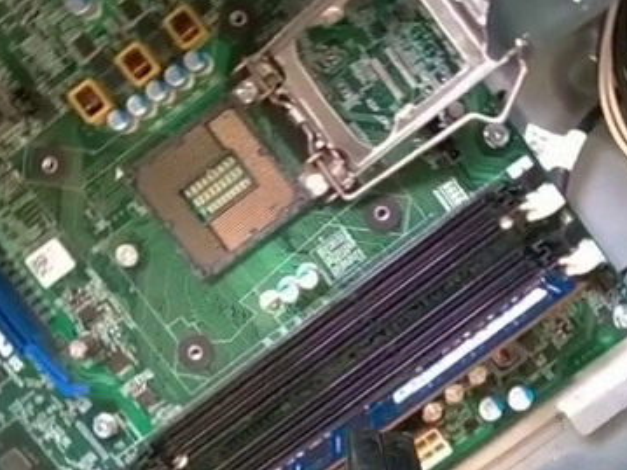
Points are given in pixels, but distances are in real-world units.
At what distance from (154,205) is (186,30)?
5.4 centimetres

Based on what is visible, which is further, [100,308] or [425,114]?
[100,308]

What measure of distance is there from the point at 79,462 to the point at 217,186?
0.10 metres

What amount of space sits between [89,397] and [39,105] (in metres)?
0.10

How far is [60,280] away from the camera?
0.733 feet

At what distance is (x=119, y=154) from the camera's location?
0.22m

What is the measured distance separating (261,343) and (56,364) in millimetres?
64

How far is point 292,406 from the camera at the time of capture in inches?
8.65

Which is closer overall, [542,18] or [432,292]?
[542,18]

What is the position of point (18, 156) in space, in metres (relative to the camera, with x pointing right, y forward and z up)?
(-0.093, 0.221, 0.025)

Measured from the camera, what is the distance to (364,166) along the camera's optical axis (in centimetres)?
20.6

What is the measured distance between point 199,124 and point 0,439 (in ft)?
0.40

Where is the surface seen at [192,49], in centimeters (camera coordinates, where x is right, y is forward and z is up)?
(-3.7, 21.7, 5.7)

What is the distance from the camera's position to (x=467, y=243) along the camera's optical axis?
0.702ft

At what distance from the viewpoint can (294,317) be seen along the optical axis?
0.22m

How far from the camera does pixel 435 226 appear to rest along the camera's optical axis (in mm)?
216

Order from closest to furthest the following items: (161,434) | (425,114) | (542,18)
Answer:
(542,18) < (425,114) < (161,434)

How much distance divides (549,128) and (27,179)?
0.17m

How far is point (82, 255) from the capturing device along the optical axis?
0.22 metres

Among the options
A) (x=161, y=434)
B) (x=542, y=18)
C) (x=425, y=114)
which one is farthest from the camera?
(x=161, y=434)

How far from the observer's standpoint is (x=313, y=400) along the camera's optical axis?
0.717ft

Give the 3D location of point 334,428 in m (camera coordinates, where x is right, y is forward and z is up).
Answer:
(0.006, 0.206, -0.059)
